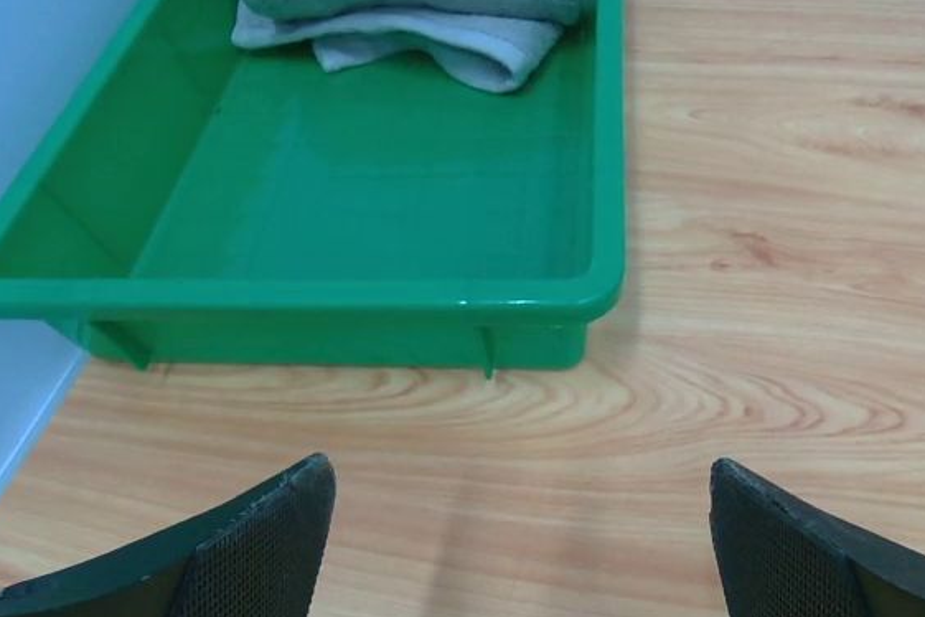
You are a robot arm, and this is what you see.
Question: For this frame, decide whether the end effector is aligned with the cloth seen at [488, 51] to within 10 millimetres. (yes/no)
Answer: no

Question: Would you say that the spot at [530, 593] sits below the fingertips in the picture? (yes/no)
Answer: Yes.

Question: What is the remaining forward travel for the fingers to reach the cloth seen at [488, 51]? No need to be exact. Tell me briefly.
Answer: It's 271 millimetres.

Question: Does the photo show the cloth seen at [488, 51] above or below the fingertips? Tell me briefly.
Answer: In the photo, the cloth seen at [488, 51] is above the fingertips.

